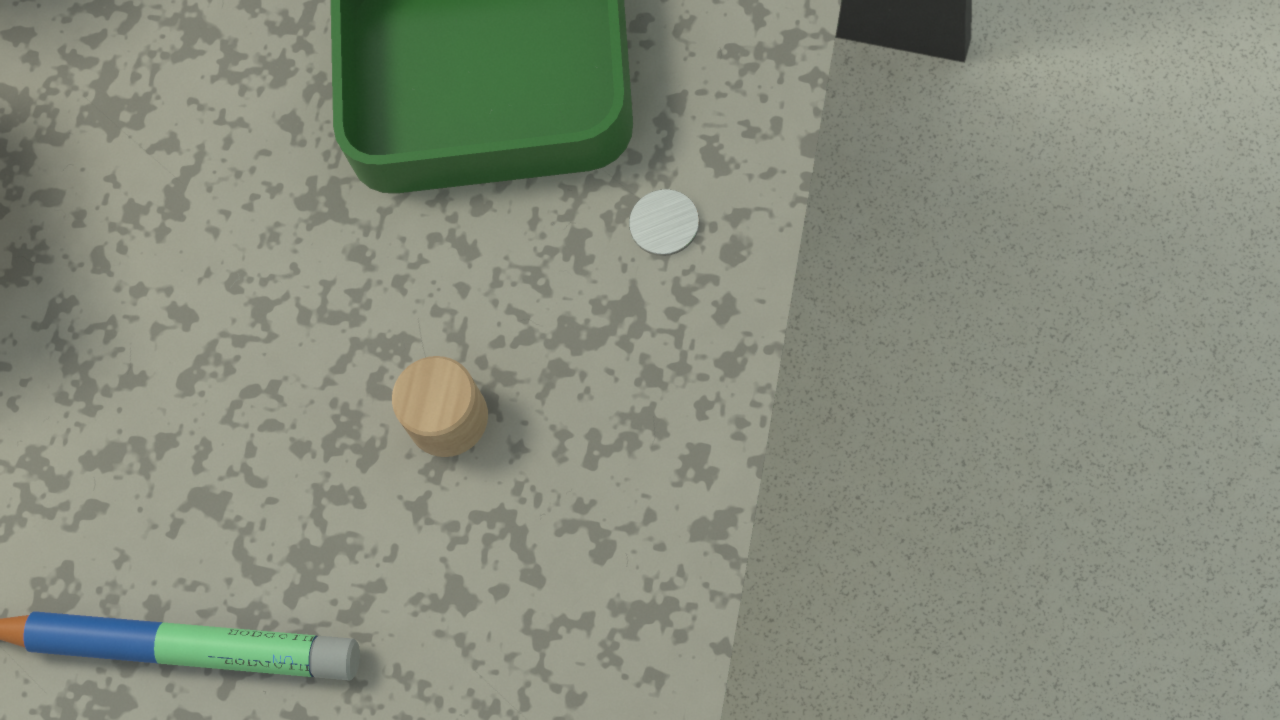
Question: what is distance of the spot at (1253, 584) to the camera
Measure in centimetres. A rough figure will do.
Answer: 148

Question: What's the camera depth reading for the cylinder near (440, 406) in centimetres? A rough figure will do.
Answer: 74

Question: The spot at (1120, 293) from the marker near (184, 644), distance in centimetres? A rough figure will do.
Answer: 96

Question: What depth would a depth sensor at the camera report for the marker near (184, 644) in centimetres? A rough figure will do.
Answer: 74

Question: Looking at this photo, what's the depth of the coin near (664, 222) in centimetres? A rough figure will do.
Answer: 78

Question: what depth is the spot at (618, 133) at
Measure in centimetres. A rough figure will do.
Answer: 78

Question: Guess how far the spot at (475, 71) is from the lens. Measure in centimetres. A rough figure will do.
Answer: 81

